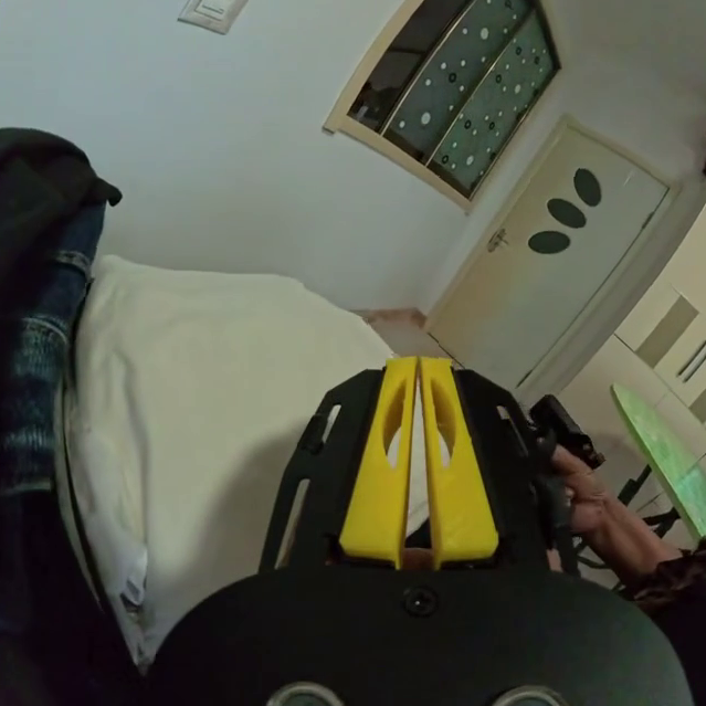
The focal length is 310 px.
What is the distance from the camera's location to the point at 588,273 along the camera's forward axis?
195.4cm

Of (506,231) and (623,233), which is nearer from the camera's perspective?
(623,233)

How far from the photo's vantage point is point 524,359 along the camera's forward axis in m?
2.423

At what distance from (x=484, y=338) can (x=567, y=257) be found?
1.023m

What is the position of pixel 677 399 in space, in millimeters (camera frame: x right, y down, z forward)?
(1970, 272, 1199)

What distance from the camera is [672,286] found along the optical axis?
1.169 meters

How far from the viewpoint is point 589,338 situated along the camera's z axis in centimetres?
201.4

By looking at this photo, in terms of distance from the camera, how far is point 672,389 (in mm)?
1223

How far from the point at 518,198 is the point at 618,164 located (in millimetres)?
926

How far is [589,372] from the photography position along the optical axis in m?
1.589

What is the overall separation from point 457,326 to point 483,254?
713 mm

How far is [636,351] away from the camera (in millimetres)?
1372

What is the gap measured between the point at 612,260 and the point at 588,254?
206mm

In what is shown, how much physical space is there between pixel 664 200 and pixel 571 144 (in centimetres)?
89.7

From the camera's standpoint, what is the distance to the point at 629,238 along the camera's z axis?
166.7 cm

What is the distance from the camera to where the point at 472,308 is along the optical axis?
2692mm

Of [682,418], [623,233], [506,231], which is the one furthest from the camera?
[506,231]

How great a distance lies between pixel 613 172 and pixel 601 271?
84.6cm

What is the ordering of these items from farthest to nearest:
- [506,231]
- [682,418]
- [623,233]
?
1. [506,231]
2. [623,233]
3. [682,418]

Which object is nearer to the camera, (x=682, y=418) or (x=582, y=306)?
(x=682, y=418)

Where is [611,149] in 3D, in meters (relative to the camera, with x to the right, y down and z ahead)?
(1.970, -1.692, 1.588)

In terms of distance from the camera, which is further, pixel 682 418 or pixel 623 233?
pixel 623 233

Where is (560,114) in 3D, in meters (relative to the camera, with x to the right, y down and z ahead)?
(1.648, -2.084, 1.775)
